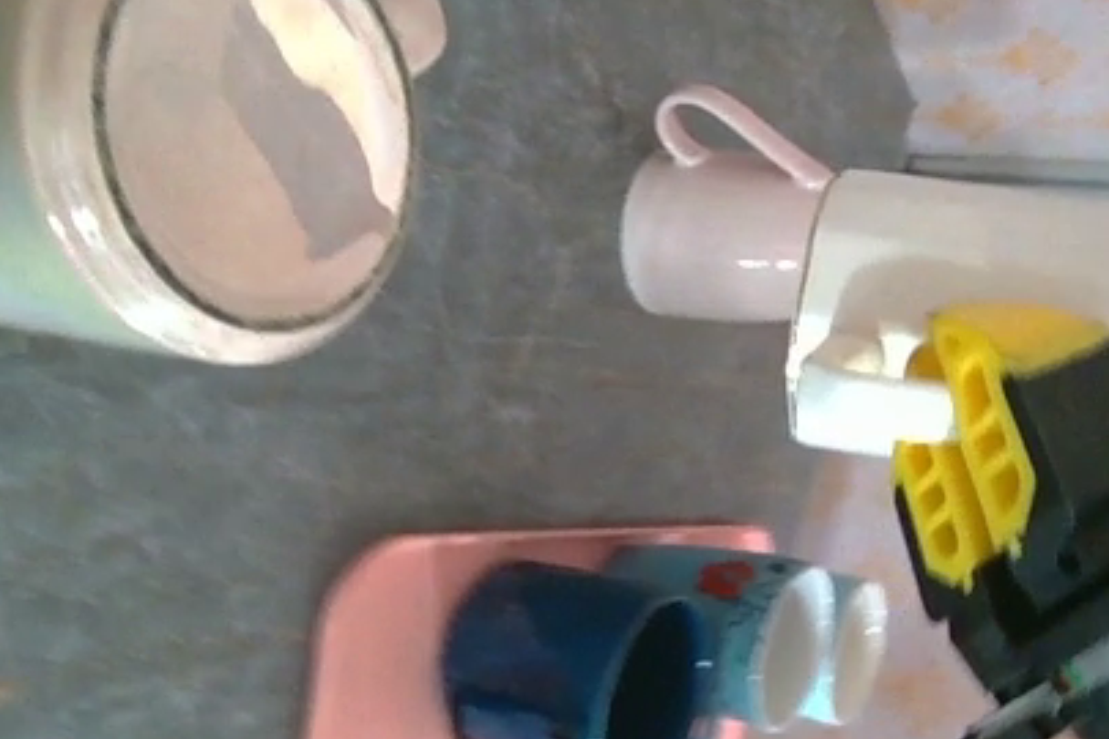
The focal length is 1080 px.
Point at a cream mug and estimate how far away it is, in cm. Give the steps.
Location: (716, 220)
Opposite edges: (693, 316), (750, 110)
Apparent span = sqrt((750 - 693)^2 + (316 - 110)^2) = 214 px
Actual span ≈ 9.7 cm
Distance from the camera = focal length * actual span / apparent span = 1080 * 9.7 / 214 = 49.0 cm
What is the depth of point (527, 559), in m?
0.482
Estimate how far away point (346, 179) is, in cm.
21.0
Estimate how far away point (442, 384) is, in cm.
41.8
